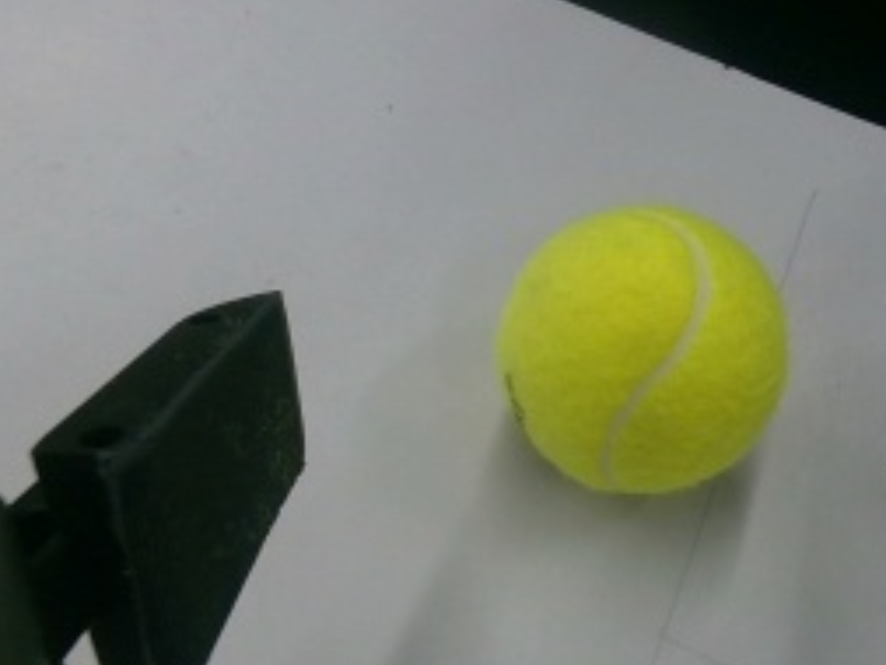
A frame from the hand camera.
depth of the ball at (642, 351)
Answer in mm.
The depth is 148 mm.
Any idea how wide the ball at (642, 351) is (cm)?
Around 6.3 cm, I'd say.
